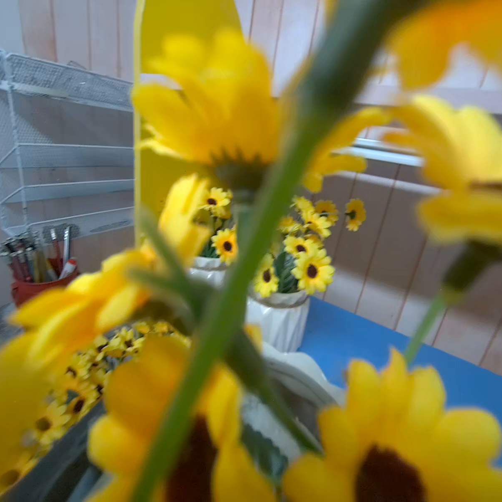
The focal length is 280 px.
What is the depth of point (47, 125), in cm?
55.7
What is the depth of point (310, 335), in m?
0.380
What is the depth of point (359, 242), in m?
0.575
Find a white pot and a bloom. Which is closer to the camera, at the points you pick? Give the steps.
White pot: pixel (278, 312), depth ≈ 30.8 cm
Bloom: pixel (314, 270), depth ≈ 25.2 cm
Compare the depths: 25.2 < 30.8
Closer to the camera: bloom
